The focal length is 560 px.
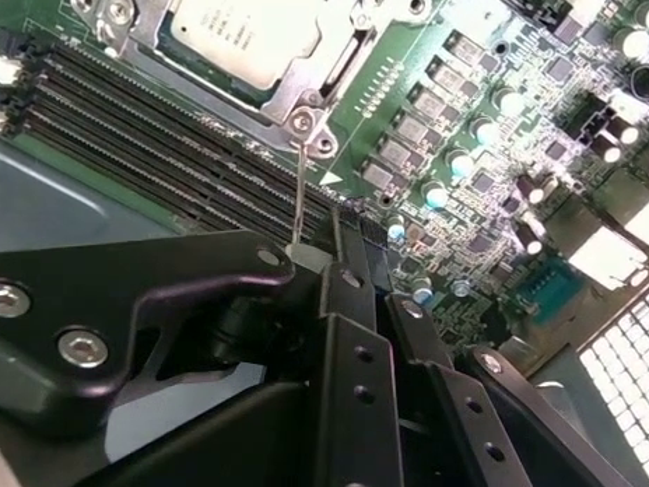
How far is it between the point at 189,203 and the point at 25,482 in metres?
0.163

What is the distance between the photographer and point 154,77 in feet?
0.638

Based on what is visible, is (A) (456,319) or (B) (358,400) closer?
(B) (358,400)

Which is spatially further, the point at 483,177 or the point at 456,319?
the point at 456,319

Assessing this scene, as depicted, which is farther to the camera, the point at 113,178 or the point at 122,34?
the point at 113,178

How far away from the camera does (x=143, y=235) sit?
0.215 meters

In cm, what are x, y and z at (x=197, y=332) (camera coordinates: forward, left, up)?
(10.7, 2.5, -1.7)

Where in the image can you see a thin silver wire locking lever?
(300, 184)

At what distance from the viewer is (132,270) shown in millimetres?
89

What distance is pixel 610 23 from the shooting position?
0.187 m

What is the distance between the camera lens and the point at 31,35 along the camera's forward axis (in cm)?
18.0

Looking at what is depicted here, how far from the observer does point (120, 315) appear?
79 mm

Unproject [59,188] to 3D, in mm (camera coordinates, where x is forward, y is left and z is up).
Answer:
(207, 101, 21)

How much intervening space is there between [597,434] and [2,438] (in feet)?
0.585

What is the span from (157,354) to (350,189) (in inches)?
5.25

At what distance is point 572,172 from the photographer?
8.34 inches

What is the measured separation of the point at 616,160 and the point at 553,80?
0.041 m

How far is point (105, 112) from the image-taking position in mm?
199
